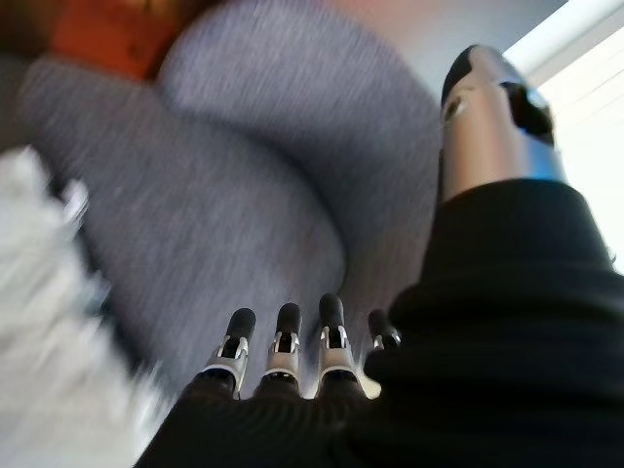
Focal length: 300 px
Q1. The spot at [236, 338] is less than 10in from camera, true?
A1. yes

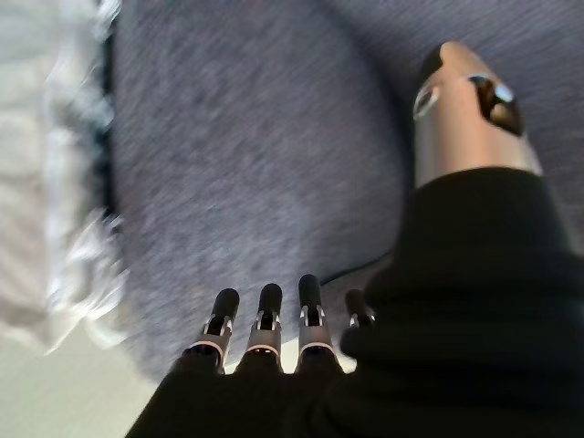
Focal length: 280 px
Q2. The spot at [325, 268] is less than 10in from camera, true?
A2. no

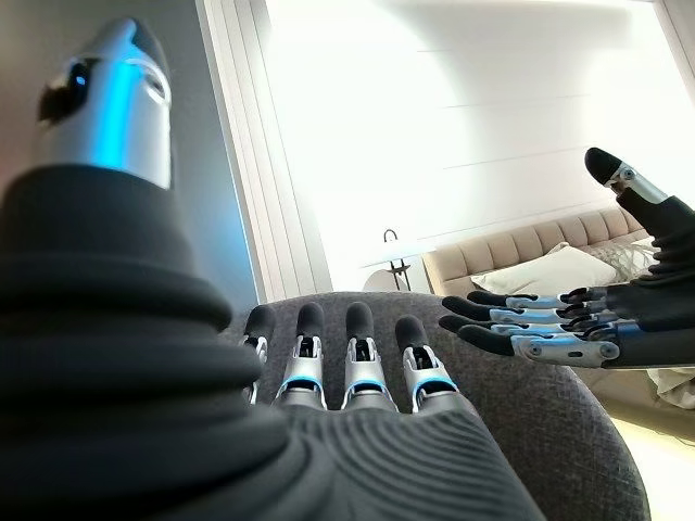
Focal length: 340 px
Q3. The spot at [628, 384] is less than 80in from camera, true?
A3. yes

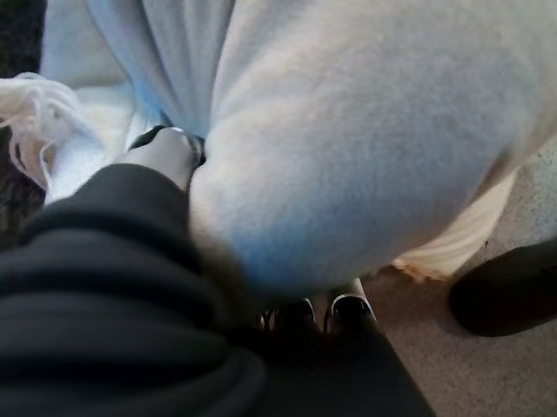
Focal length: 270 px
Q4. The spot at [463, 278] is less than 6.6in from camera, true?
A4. no

